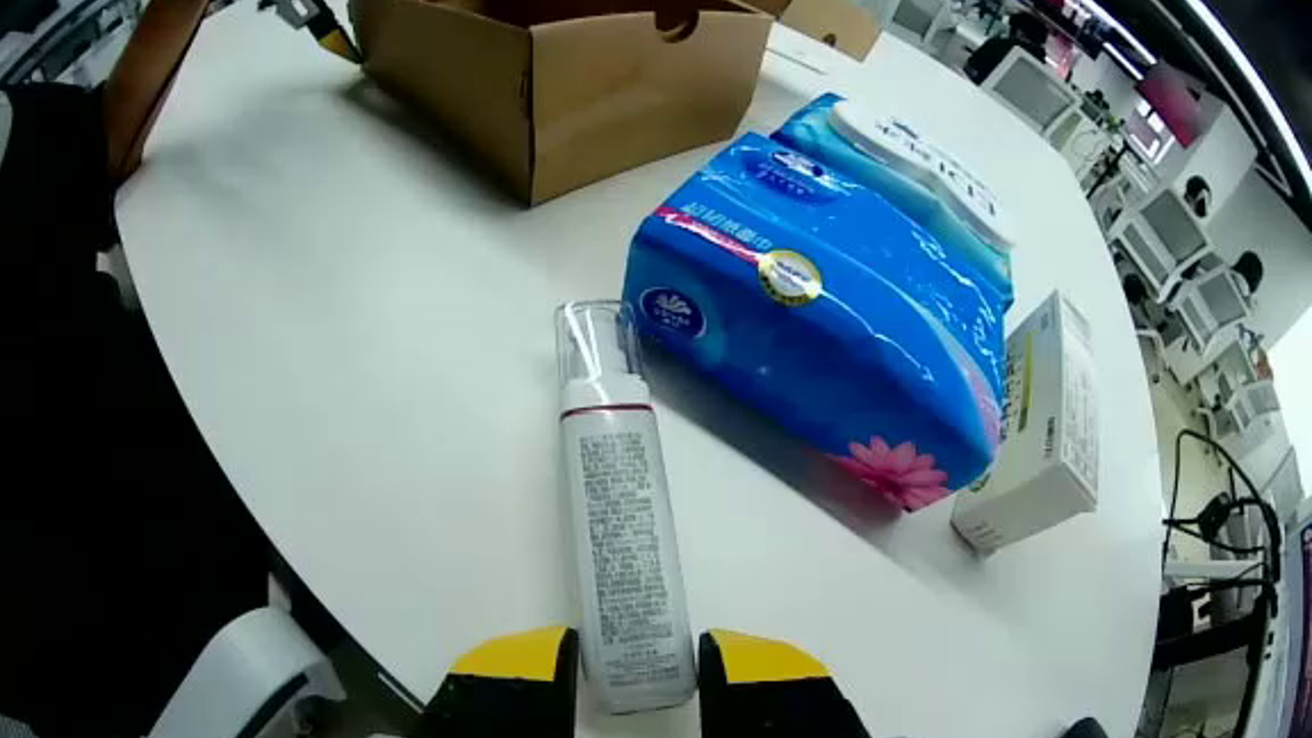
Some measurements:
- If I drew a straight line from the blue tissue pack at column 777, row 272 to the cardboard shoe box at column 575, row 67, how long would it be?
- Somewhere around 11.9 centimetres.
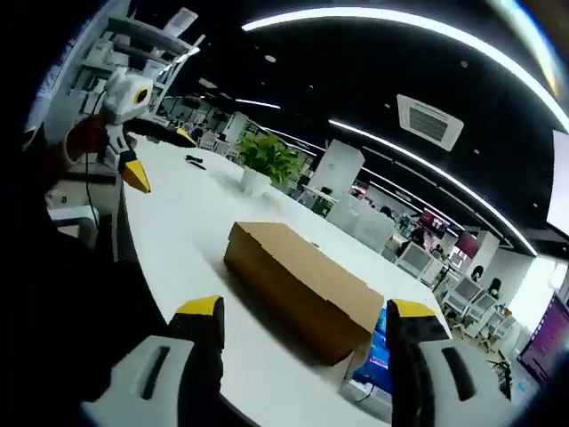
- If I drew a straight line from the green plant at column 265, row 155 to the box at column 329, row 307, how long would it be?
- Somewhere around 77.0 centimetres.
